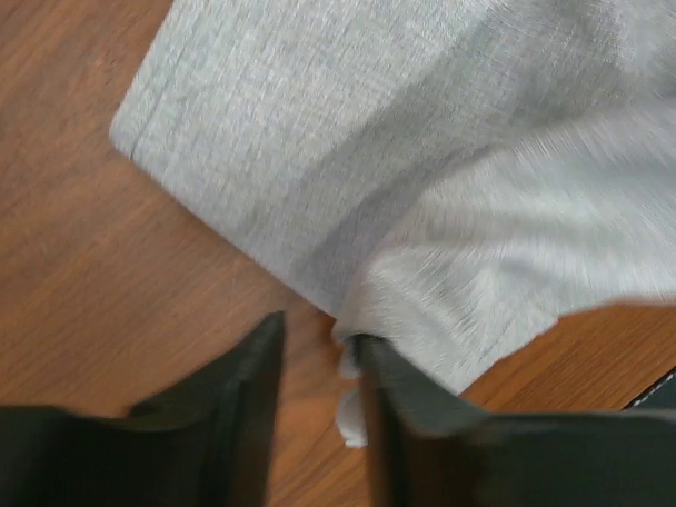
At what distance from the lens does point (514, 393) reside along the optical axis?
0.29m

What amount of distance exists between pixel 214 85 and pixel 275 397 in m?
0.14

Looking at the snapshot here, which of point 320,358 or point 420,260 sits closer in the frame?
point 420,260

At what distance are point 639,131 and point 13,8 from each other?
25.5 centimetres

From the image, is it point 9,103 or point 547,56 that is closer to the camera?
point 9,103

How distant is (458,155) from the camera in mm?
224

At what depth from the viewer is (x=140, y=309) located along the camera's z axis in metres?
0.22

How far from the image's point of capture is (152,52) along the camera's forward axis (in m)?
0.18

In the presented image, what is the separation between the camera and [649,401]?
0.32 m

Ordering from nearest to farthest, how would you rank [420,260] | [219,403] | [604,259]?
[219,403] → [420,260] → [604,259]

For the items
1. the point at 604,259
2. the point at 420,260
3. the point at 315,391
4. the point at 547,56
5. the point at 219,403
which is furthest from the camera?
the point at 315,391

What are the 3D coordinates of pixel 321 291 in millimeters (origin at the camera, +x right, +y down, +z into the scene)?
(-9, 21, 235)

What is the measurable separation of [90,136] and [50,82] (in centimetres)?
2.4

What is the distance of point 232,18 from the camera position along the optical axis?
18.4 centimetres

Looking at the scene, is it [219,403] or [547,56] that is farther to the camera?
[547,56]

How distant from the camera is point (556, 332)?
0.914 ft

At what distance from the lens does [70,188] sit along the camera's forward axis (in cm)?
19.4

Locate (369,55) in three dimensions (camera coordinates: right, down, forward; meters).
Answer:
(0.015, -0.092, 0.200)

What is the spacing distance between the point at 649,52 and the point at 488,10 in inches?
3.44

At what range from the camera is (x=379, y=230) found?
230 mm

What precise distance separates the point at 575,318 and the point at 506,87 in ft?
0.51

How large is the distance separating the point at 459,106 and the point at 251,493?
0.19 m

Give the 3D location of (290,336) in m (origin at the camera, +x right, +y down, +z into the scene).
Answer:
(-0.026, 0.046, 0.241)
